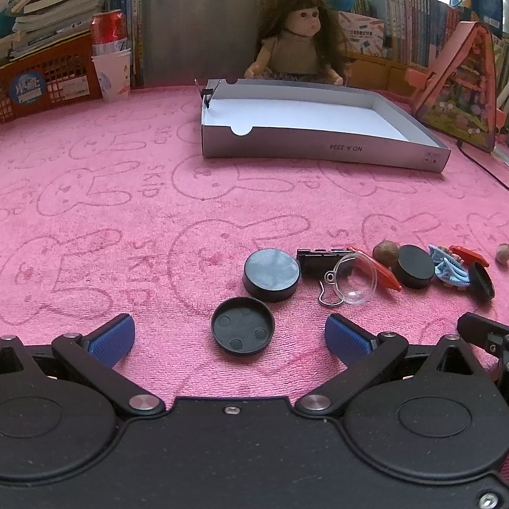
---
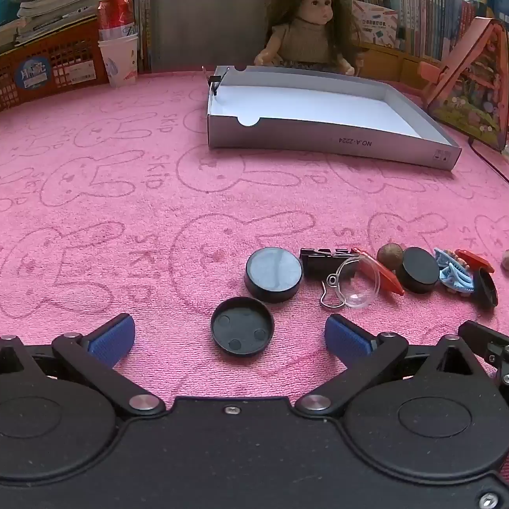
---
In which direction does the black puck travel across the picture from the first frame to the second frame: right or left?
right
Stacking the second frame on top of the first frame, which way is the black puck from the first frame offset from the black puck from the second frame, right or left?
left
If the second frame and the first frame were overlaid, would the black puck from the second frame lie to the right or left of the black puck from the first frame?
right
